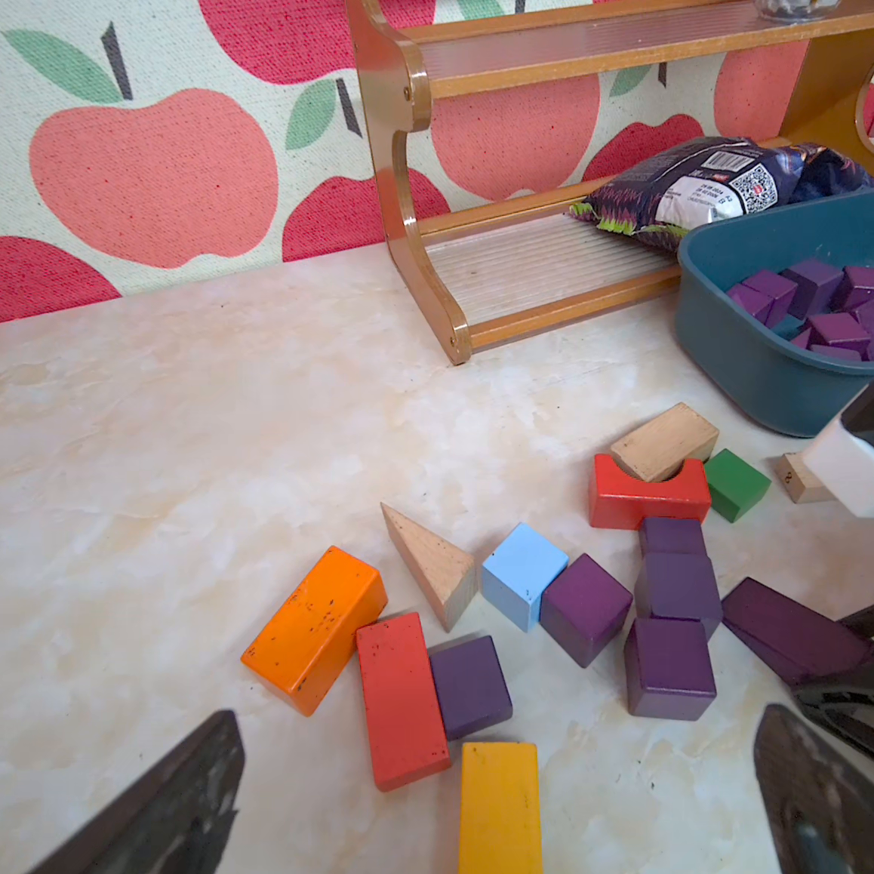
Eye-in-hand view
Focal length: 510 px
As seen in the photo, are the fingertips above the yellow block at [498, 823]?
Yes.
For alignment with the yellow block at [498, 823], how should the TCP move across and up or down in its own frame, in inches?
Right: 0.1 in, then down: 4.3 in.
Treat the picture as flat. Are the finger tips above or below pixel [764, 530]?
Below.
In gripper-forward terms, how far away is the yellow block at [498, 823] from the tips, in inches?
1.7 in.
